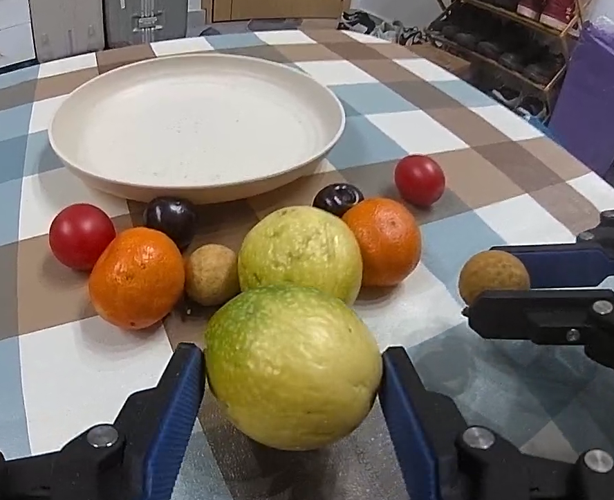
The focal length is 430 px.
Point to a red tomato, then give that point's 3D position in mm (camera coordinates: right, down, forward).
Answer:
(81, 236), at (-98, -6, 167)

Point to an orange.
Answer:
[137,278]

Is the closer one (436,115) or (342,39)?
(436,115)

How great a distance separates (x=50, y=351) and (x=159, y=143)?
0.160 m

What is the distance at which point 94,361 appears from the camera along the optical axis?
5.95 inches

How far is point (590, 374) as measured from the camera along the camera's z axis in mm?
174

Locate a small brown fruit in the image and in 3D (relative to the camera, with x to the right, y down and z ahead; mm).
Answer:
(211,274), at (-38, 10, 165)

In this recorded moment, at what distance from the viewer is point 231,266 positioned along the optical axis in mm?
169

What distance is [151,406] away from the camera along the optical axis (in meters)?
0.088

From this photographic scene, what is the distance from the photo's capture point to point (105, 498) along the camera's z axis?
60 mm

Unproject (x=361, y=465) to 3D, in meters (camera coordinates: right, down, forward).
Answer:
(0.020, 0.077, 0.137)

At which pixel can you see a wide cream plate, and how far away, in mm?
[197,129], 282 mm

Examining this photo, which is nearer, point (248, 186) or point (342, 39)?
point (248, 186)

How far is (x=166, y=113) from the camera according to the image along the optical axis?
0.295m

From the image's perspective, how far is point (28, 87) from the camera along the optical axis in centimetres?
32.8

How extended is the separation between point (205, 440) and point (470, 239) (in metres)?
0.181

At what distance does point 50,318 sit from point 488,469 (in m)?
0.174

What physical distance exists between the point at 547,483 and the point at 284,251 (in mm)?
110

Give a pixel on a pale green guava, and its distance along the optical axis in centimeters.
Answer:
(301, 255), 14.7 centimeters

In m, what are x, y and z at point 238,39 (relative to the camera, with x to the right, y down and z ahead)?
(-0.080, -0.248, 0.455)

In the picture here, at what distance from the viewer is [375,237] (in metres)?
0.180

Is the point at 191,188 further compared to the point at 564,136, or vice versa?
the point at 564,136
